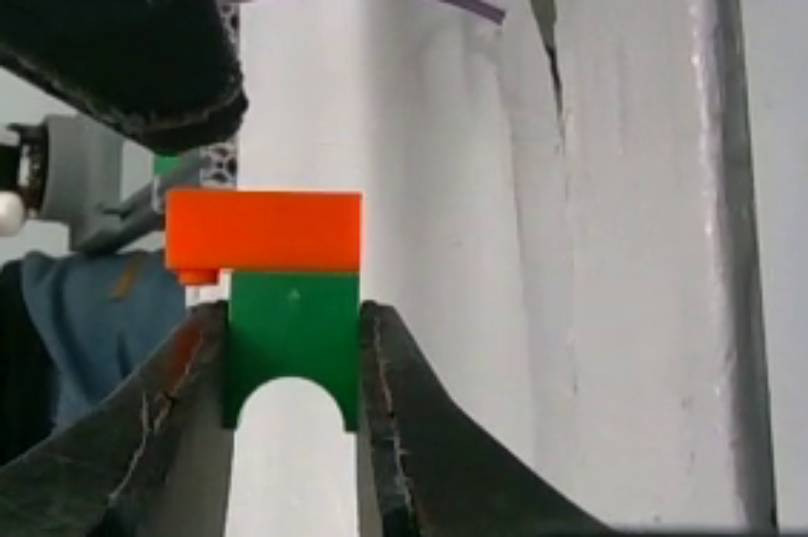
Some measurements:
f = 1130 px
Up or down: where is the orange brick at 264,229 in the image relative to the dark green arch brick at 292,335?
Up
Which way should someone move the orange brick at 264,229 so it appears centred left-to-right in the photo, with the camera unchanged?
Right
